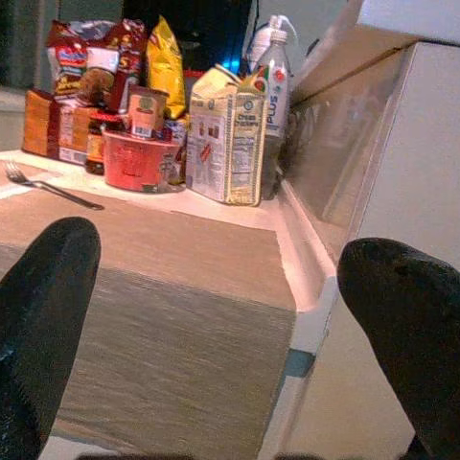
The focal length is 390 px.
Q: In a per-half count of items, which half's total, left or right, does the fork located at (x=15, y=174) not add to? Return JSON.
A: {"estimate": "right"}
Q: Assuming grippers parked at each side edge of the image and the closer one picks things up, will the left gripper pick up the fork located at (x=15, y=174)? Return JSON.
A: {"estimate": "yes"}
